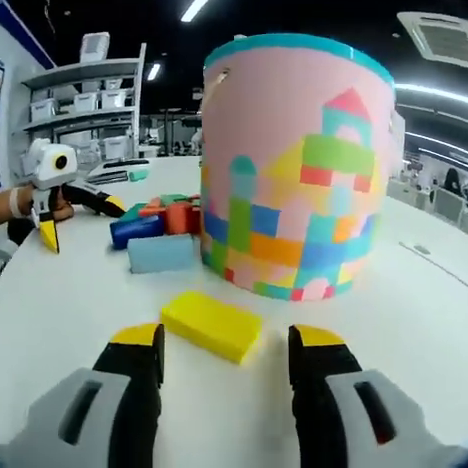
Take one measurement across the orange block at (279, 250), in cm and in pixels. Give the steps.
Actual span ≈ 3.8 cm
Opposite edges: (250, 245), (301, 255)
Span in the image = sqrt((301 - 250)^2 + (255 - 245)^2) = 52 px
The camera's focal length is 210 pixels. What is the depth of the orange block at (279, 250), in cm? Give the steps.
Depth = focal length * actual span / span in the image = 210 * 3.8 / 52 = 15.3 cm
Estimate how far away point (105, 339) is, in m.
0.111
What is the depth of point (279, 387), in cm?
8.9
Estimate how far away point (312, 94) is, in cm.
9.6
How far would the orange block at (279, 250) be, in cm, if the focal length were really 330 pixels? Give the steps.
Depth = focal length * actual span / span in the image = 330 * 3.8 / 52 = 24.1 cm
